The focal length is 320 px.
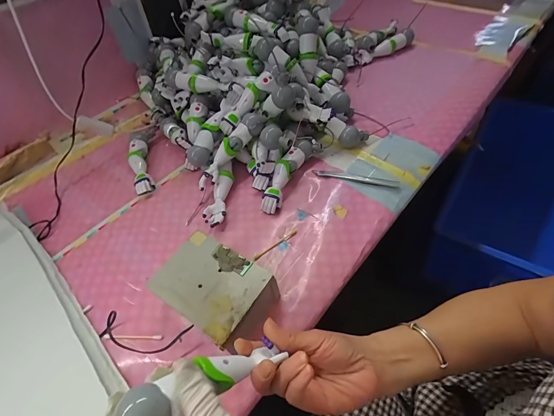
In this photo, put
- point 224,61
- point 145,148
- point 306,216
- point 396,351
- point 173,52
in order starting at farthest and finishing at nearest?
point 173,52 > point 145,148 > point 224,61 > point 306,216 > point 396,351

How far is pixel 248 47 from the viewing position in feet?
1.866

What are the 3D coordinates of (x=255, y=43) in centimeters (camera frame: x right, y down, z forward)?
(-3.7, -28.0, 53.8)

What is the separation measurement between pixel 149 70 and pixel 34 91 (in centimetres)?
21.7

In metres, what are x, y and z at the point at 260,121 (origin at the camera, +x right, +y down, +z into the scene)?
(-0.026, -0.137, 0.499)

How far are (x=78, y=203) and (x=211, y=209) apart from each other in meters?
0.247

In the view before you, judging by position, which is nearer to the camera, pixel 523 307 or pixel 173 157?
pixel 523 307

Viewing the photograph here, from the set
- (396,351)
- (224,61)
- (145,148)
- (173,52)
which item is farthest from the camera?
(173,52)

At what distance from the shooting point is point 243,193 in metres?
0.514

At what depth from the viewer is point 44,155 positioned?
60.6 cm

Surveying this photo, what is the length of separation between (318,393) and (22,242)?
1.552 ft

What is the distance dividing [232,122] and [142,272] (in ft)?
0.870

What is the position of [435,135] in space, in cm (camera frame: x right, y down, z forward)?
(27.2, -12.4, 54.0)

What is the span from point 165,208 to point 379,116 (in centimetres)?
41.4

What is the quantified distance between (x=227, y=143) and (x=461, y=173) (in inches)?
33.10

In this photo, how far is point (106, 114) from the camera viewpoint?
0.665 metres

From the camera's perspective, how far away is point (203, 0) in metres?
0.667

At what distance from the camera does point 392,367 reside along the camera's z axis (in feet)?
0.992

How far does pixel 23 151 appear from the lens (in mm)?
585

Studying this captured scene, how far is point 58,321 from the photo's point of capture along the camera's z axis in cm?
39.4

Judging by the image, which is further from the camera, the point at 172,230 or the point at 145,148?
the point at 145,148

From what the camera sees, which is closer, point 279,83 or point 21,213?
point 279,83

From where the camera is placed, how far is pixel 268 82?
1.672 ft
